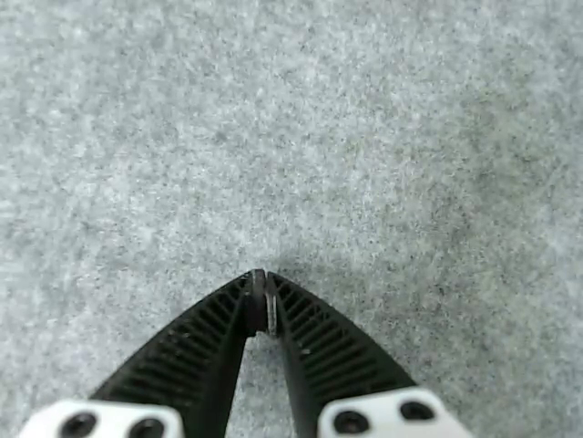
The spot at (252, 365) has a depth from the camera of 13.4 cm.
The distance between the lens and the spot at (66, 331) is 13.3 cm.
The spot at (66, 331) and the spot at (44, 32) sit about 10.1 cm from each other.
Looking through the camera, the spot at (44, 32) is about 14.2 cm away.
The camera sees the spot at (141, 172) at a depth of 13.6 cm.
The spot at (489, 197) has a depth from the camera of 14.2 cm.
